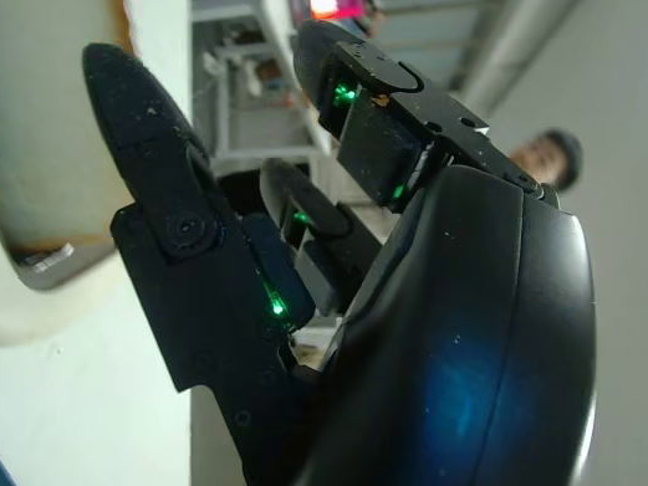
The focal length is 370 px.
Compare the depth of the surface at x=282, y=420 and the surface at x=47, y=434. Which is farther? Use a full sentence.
Seen from the camera, of the surface at x=282, y=420 and the surface at x=47, y=434 the further one is the surface at x=47, y=434.
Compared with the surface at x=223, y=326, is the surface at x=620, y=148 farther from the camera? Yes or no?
yes
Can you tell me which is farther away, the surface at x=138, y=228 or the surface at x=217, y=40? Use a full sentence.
Between the surface at x=138, y=228 and the surface at x=217, y=40, the one lying at greater depth is the surface at x=217, y=40.
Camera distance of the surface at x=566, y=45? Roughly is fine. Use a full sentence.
The depth at the surface at x=566, y=45 is 3010mm.
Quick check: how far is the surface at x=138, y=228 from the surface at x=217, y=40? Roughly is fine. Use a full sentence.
The vector from the surface at x=138, y=228 to the surface at x=217, y=40 has a length of 2585mm.
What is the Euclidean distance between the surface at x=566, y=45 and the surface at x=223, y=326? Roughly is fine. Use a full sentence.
Going straight from the surface at x=566, y=45 to the surface at x=223, y=326 covers 3902mm.
